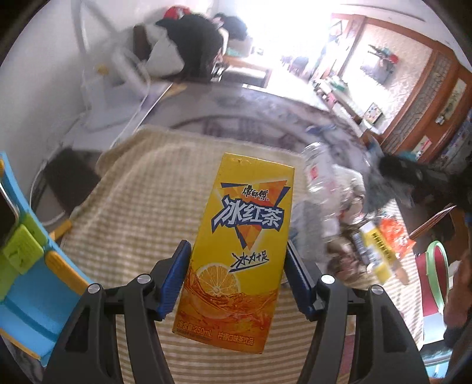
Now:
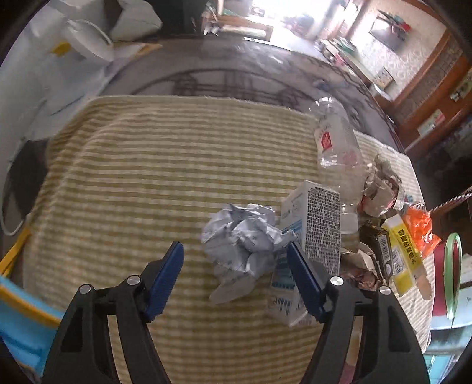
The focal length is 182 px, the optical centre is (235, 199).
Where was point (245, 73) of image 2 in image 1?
[255, 121]
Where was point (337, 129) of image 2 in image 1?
[322, 165]
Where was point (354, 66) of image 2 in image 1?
[345, 103]
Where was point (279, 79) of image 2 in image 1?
[280, 127]
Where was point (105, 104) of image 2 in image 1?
[152, 132]
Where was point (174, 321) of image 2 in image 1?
hidden
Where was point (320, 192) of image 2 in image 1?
[309, 202]
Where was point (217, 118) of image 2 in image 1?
hidden
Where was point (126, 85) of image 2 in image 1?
[162, 120]
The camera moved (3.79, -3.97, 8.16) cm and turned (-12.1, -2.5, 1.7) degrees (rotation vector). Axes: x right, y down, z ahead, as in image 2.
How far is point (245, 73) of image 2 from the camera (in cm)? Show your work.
Match in image 1: (255, 121)
Lens distortion: too large to triangulate
Depth by eye ≈ 27.1 cm
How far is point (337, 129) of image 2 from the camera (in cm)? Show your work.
Match in image 1: (322, 165)
Lens distortion: too large to triangulate
Depth by eye ≈ 17.1 cm
